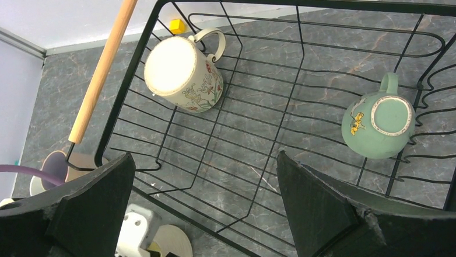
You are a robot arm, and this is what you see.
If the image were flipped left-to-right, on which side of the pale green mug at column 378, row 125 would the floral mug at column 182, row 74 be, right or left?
right
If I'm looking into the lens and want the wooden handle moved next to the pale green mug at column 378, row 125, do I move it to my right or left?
left
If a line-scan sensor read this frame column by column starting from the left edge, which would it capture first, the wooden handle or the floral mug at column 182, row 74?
the wooden handle
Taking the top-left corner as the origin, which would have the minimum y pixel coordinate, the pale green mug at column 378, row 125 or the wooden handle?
the wooden handle
